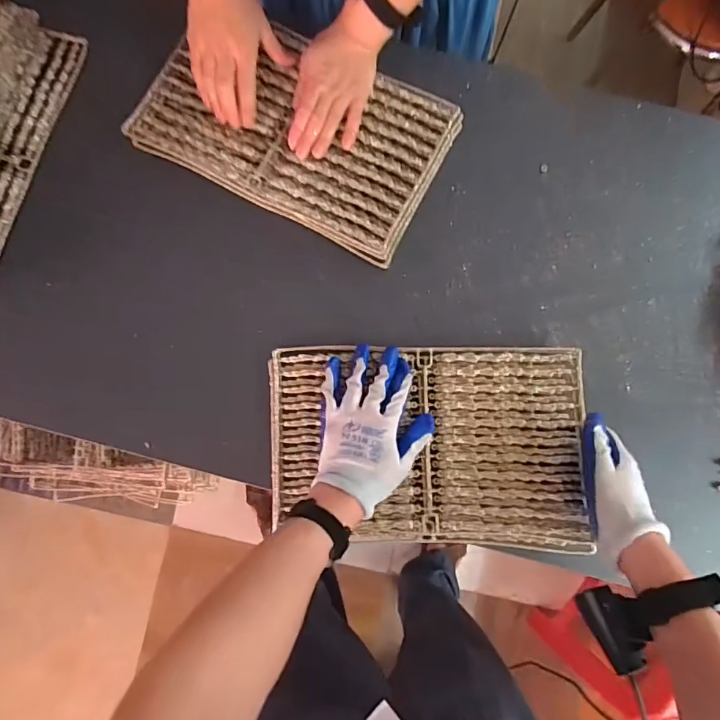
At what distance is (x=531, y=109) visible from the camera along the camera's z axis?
1.944ft

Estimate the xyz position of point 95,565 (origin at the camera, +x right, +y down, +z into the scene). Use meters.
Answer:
(-0.703, 0.547, 1.237)

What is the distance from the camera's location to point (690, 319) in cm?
58.9

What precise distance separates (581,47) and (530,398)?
133.6 centimetres

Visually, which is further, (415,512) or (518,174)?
(518,174)

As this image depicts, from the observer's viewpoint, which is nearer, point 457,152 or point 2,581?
point 457,152

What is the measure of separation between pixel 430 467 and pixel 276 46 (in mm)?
533

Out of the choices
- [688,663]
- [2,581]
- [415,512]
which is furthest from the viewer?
[2,581]

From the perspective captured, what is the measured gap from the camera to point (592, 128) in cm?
59.6

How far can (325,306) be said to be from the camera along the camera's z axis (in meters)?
0.578

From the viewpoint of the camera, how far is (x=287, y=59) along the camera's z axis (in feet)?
1.869

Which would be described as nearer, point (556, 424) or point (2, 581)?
point (556, 424)

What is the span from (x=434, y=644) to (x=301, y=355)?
1.788 feet

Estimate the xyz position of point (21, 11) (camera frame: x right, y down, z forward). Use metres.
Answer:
(-0.396, -0.408, 0.545)

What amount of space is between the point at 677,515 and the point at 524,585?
2.600 ft

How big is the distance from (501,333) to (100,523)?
1.161 meters

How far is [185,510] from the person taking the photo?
1262 millimetres

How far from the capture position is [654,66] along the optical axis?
1.168 metres

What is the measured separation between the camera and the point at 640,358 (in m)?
0.583

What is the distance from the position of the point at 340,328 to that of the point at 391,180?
0.629ft

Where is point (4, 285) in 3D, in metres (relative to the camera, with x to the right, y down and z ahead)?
(-0.430, -0.090, 0.564)

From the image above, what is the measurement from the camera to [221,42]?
52.1cm

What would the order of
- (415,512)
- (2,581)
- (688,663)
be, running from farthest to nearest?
(2,581), (415,512), (688,663)
